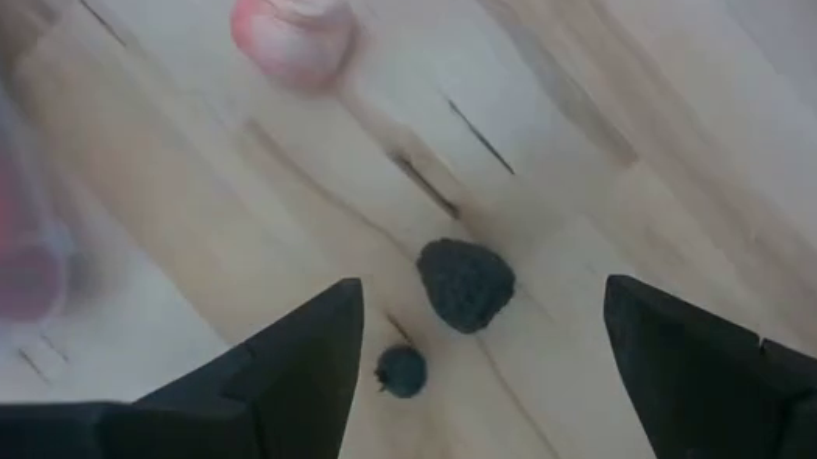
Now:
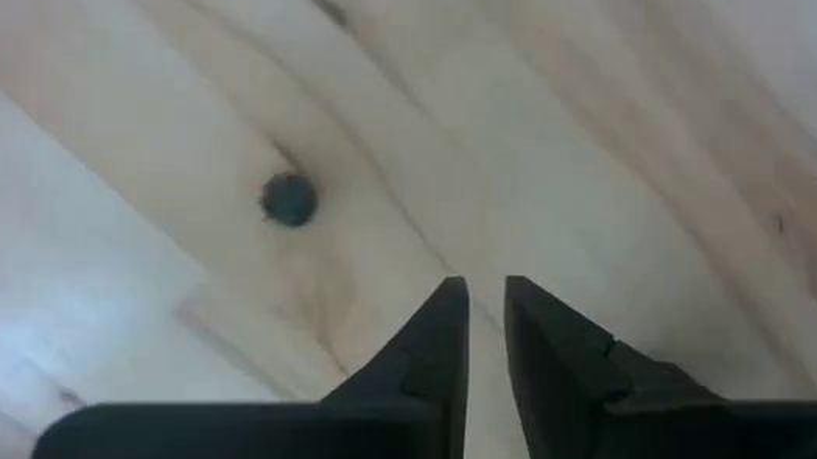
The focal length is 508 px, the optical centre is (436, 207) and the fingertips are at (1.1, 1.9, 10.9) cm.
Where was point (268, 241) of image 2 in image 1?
[381, 411]
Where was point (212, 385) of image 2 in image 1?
out of view
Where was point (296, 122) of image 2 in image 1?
[406, 296]
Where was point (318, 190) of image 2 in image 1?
[427, 361]
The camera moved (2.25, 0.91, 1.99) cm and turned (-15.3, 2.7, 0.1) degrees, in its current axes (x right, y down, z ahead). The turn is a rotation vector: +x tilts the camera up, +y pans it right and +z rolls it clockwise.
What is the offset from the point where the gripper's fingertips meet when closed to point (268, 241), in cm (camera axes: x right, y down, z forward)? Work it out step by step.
Match in image 1: (381, 411)
Lens distortion: small
With the camera's turn undone = (381, 411) rotated by (15.3, -2.7, -0.1) degrees = (361, 266)
Shift in x = 361 - 268 = 93 px
Pixels from centre = 361 - 436 = -75 px
Depth = (focal length * move right - pixels from centre * move ahead) / shift = (508 * 2.25 - (-75) * 1.99) / 93 = (1143 - (-149.25)) / 93 = 1292.25 / 93 = 13.9 cm
Right of the camera = (x - centre x) * depth / focal length = (268 - 436) * 13.9 / 508 = -4.6 cm
Down from the camera = (y - centre y) * depth / focal length = (241 - 207) * 13.9 / 508 = 0.9 cm
Offset = (right, down, depth) - fingertips = (-4.6, 0.9, 13.9) - (1.1, 1.9, 10.9) = (-5.7, -1.0, 3.0) cm
Between the fingers? no
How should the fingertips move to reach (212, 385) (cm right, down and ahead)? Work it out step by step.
Match in image 1: out of view, so can't triangulate
Depth ≈ 16.6 cm
Right of the camera = (x - centre x) * depth / focal length = (212 - 436) * 16.6 / 508 = -7.3 cm
Down from the camera = (y - centre y) * depth / focal length = (385 - 207) * 16.6 / 508 = 5.8 cm
Offset = (right, down, depth) - fingertips = (-7.3, 5.8, 16.6) - (1.1, 1.9, 10.9) = (-8.4, 3.9, 5.7) cm
Between the fingers? no
